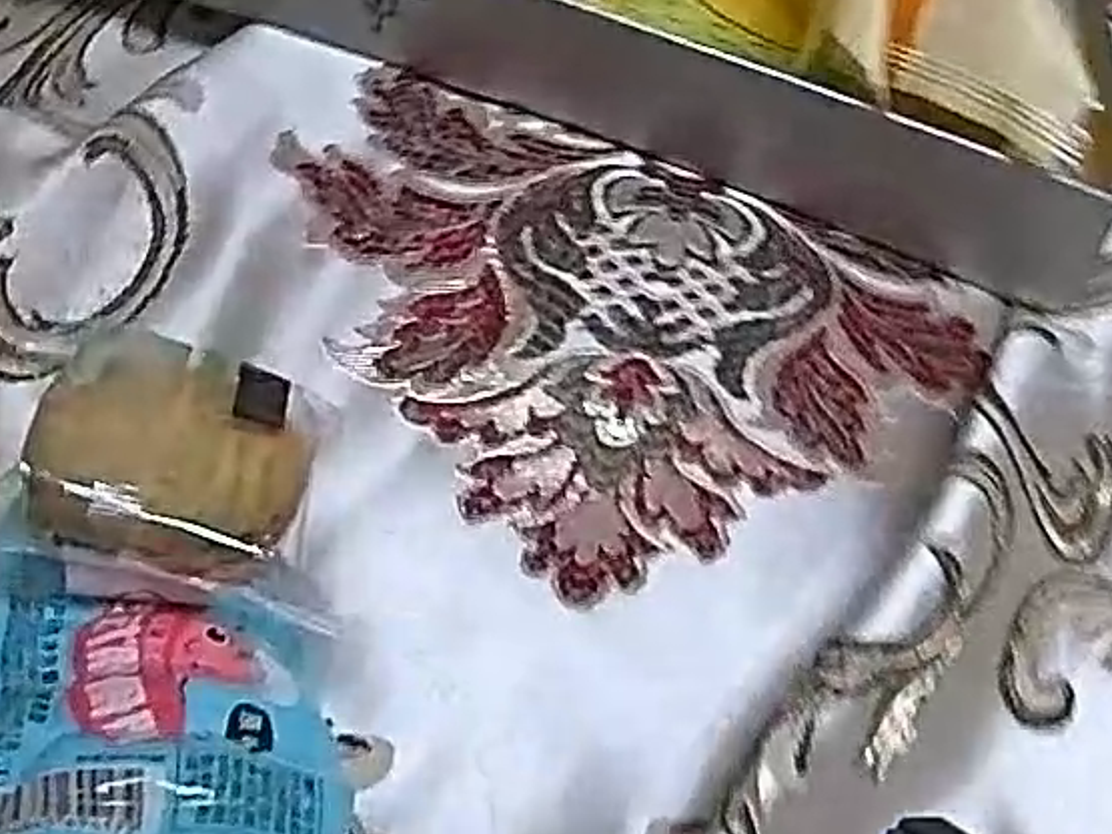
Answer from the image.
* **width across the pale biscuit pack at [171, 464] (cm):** 5.1
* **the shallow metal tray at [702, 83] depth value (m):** 0.328
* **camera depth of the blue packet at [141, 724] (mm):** 232
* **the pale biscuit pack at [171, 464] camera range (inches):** 10.0
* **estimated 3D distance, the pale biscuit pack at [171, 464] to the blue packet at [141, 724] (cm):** 4.8
